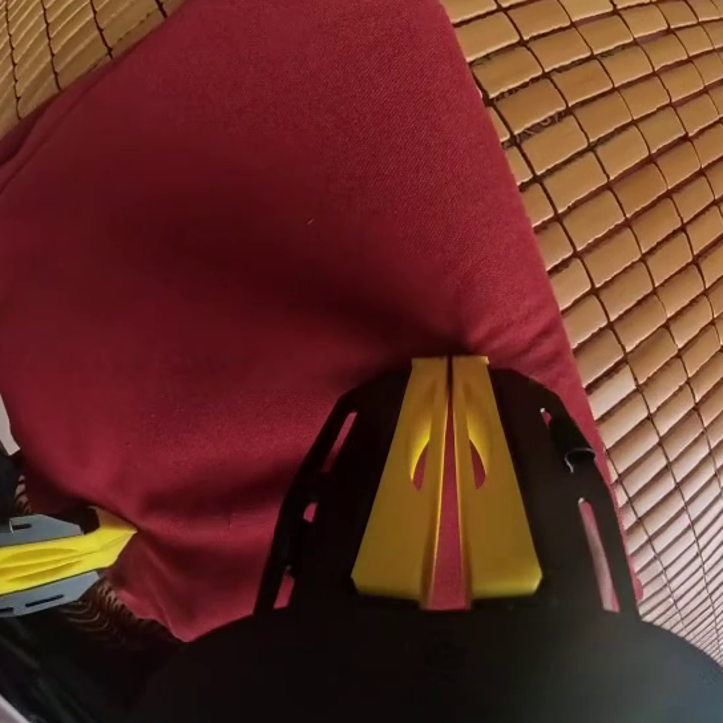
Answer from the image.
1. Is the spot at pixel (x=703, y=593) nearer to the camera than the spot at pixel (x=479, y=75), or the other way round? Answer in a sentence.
The spot at pixel (x=479, y=75) is in front.
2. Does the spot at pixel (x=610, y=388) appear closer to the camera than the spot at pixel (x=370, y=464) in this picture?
No
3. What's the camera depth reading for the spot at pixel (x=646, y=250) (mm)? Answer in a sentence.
It's roughly 161 mm from the lens.
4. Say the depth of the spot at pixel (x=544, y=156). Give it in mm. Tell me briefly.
About 154 mm from the camera.
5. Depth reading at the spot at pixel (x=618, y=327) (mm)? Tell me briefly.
173 mm, roughly.
